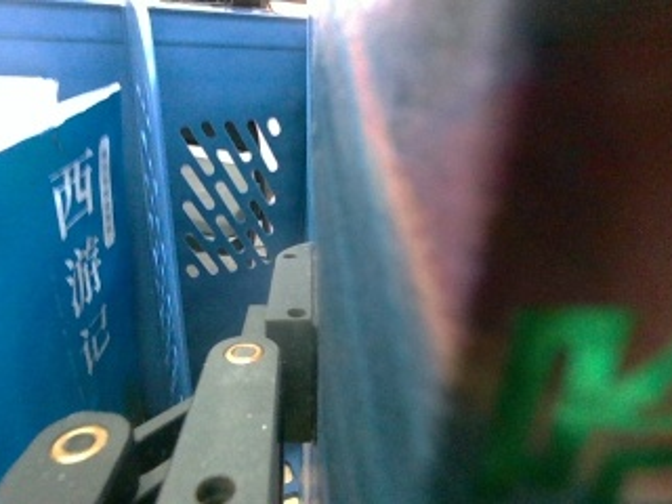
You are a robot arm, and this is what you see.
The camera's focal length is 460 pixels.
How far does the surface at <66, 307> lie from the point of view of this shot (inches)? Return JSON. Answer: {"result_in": 5.9}
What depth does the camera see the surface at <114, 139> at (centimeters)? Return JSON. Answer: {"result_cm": 17.0}
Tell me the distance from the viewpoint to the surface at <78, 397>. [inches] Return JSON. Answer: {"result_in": 6.4}
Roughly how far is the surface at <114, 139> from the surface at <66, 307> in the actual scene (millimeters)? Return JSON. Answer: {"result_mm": 66}
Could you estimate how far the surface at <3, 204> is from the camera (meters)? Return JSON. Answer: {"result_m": 0.109}
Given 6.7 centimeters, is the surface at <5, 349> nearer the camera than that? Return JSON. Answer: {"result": false}
